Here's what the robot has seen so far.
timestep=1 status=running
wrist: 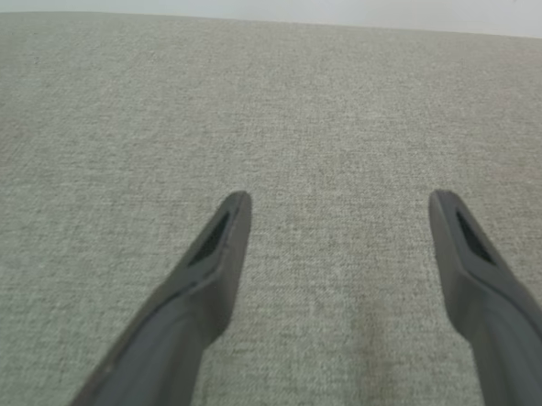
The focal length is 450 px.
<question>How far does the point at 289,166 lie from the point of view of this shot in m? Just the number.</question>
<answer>0.205</answer>
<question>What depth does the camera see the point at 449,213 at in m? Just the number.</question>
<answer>0.089</answer>
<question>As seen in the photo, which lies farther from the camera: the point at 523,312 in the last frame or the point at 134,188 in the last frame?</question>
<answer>point at 134,188 in the last frame</answer>
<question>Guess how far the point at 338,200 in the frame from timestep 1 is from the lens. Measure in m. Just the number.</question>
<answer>0.189</answer>
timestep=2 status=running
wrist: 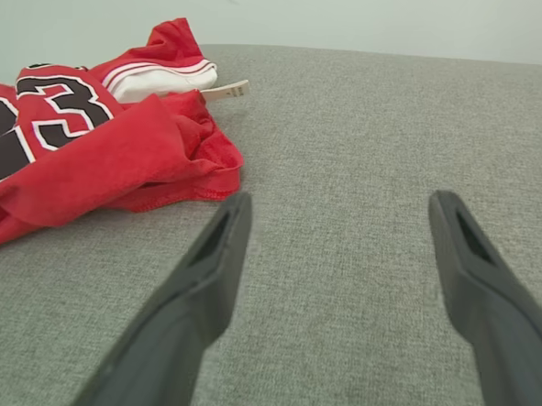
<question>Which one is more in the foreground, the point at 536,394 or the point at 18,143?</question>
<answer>point at 536,394</answer>
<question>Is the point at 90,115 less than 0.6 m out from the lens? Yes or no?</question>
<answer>yes</answer>
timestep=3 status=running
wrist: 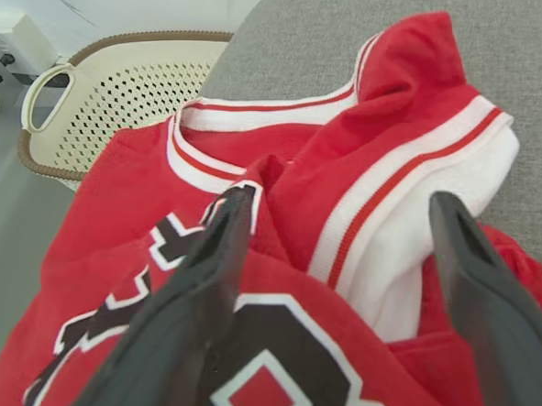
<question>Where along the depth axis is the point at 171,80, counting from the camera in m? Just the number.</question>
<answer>0.638</answer>
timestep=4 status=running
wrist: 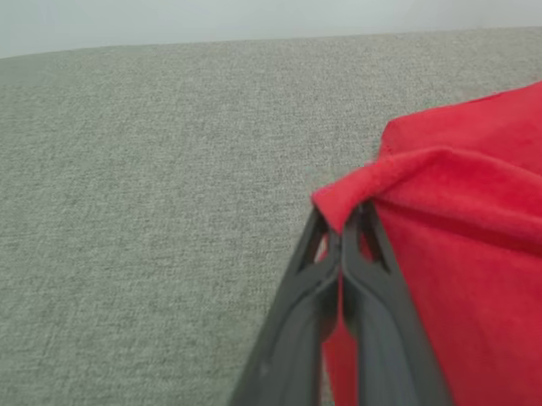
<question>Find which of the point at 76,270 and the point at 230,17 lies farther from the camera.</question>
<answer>point at 230,17</answer>
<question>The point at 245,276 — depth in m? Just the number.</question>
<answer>0.158</answer>
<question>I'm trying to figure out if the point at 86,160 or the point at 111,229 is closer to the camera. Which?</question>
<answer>point at 111,229</answer>
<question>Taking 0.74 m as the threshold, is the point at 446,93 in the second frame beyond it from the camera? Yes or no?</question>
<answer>no</answer>
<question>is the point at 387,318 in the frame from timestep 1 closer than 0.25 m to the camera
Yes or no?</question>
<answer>yes</answer>
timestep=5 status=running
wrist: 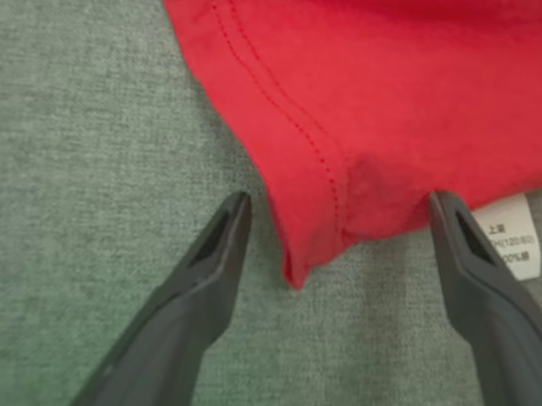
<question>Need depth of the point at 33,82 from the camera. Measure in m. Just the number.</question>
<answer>0.108</answer>
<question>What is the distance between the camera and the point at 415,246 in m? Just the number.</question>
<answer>0.117</answer>
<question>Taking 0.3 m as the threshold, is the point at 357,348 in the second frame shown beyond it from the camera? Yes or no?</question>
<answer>no</answer>
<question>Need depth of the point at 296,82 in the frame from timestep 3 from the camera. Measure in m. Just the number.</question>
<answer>0.222</answer>
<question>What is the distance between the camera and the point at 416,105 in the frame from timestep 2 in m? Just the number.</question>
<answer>0.315</answer>
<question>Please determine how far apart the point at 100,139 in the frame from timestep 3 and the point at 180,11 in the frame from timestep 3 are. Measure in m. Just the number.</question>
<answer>0.242</answer>
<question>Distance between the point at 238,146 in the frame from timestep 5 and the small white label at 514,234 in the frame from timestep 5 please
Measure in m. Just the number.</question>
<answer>0.082</answer>
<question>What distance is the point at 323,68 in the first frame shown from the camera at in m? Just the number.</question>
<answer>0.280</answer>
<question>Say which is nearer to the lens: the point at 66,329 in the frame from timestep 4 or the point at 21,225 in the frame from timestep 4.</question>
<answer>point at 66,329 in the frame from timestep 4</answer>
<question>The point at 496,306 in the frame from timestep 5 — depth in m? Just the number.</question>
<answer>0.072</answer>
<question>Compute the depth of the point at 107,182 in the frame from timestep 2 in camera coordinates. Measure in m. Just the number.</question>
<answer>0.222</answer>
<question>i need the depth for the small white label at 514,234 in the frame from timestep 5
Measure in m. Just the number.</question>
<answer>0.123</answer>
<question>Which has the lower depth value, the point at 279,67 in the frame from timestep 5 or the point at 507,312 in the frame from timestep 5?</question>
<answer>point at 507,312 in the frame from timestep 5</answer>
